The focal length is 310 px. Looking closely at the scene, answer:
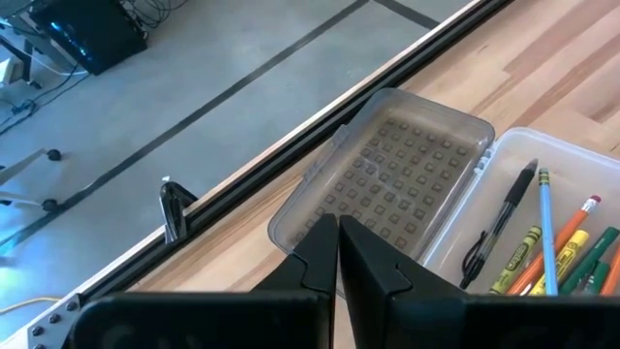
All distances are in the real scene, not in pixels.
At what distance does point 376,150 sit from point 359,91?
0.090 meters

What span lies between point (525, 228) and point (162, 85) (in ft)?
7.261

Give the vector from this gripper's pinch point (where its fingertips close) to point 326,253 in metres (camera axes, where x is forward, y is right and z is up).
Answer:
(-0.034, -0.007, 0.001)

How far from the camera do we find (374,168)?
0.341 meters

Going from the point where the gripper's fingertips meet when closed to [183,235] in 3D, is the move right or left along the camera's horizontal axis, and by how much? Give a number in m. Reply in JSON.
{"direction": "left", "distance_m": 0.149}

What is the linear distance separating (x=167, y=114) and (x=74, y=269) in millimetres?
937

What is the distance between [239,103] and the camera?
174.9 cm

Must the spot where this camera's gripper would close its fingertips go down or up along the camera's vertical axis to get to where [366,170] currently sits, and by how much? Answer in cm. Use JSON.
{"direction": "up", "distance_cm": 2.7}

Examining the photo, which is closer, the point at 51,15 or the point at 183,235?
the point at 183,235

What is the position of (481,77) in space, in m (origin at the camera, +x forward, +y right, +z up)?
(0.371, 0.202, 0.120)

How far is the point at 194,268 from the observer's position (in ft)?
1.117

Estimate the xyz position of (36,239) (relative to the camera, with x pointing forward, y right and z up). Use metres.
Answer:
(1.623, -1.443, -0.327)

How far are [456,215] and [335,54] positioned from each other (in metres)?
1.630

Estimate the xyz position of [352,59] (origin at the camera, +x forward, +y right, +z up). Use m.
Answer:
(1.688, 0.214, 0.635)

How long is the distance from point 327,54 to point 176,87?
3.214ft

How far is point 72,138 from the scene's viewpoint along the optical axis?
2006 mm

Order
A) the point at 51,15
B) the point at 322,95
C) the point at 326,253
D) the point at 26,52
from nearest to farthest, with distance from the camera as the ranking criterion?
the point at 326,253, the point at 322,95, the point at 51,15, the point at 26,52

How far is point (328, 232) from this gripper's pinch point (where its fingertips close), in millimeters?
21

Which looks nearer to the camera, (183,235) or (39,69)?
(183,235)

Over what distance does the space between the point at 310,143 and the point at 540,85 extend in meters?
0.265

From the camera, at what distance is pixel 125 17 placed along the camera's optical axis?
222.2cm

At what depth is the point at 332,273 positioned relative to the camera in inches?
2.63

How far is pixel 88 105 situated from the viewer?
2.149 metres

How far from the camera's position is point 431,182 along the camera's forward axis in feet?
1.035

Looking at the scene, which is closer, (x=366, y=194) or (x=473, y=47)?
(x=366, y=194)

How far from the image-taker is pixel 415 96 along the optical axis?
349 mm

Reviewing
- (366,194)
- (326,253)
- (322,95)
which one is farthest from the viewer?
(322,95)
